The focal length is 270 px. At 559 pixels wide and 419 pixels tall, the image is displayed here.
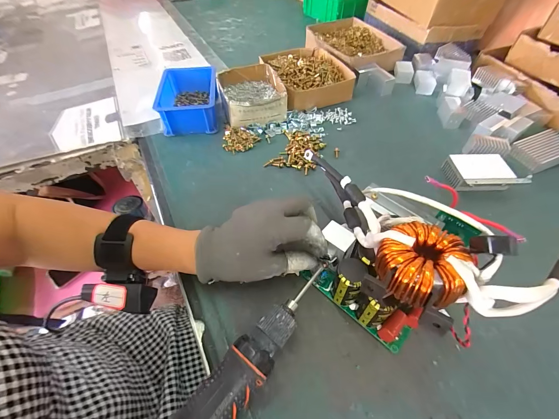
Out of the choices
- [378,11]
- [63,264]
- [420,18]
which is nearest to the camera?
[63,264]

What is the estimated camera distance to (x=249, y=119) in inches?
18.48

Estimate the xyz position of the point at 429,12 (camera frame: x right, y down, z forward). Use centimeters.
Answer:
(32.3, -42.4, 58.2)

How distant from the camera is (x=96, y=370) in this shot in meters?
0.337

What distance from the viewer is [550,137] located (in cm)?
42.1

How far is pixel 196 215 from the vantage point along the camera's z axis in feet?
1.260

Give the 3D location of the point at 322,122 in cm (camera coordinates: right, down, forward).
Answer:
(7.9, -15.9, 49.6)

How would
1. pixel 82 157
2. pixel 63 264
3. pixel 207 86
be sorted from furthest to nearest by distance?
1. pixel 207 86
2. pixel 82 157
3. pixel 63 264

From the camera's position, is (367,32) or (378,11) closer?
(367,32)

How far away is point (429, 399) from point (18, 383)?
0.339 meters

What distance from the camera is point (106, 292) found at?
28.1 cm

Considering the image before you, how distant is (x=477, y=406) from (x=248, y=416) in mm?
199

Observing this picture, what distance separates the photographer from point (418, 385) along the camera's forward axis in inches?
9.61

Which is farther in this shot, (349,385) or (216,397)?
(349,385)

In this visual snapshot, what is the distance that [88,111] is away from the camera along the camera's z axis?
20.38 inches

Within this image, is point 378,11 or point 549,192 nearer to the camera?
point 549,192

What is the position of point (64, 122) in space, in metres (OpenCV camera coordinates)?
(-0.392, -0.158, 0.493)

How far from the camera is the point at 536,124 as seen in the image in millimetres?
492

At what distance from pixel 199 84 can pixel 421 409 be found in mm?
578

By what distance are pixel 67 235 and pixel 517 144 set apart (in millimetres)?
614

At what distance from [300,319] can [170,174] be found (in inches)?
11.37

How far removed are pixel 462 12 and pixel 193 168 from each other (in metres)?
0.661

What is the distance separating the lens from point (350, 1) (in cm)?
76.4
